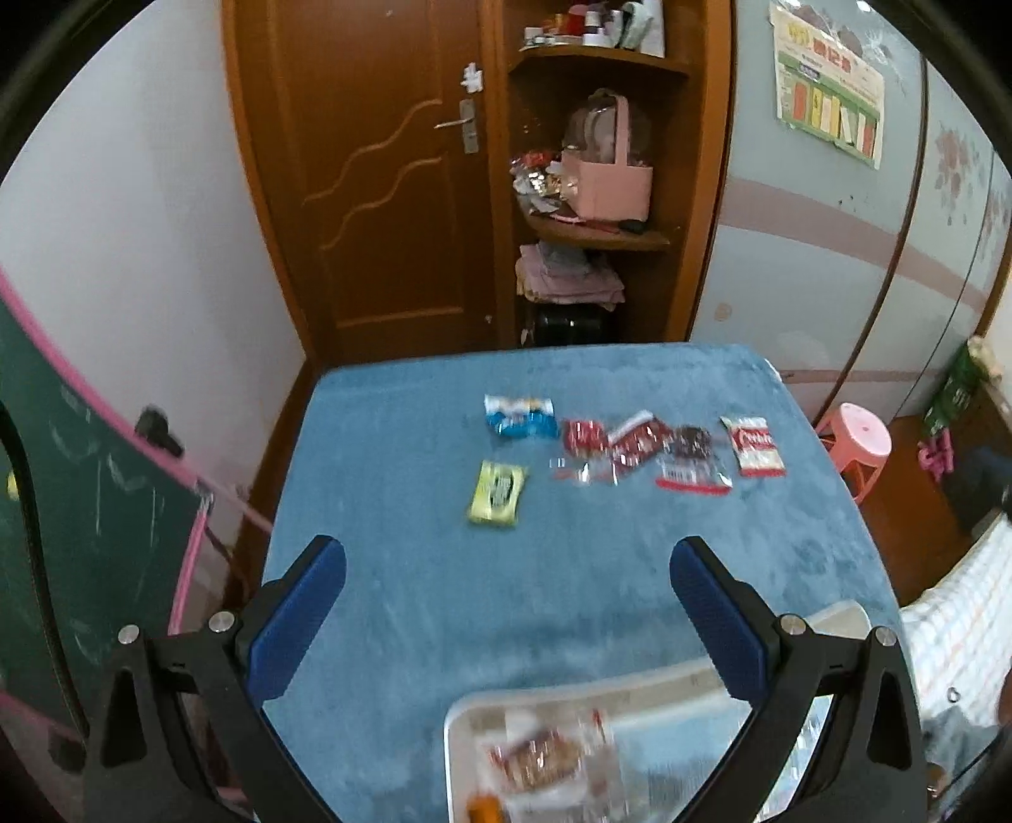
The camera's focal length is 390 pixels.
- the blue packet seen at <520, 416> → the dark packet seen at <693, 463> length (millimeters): 192
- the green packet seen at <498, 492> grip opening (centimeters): 4.1
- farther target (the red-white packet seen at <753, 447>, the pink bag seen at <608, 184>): pink bag
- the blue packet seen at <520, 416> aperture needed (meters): 0.043
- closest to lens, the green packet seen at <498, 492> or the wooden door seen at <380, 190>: green packet
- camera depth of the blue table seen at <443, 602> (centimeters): 29.9
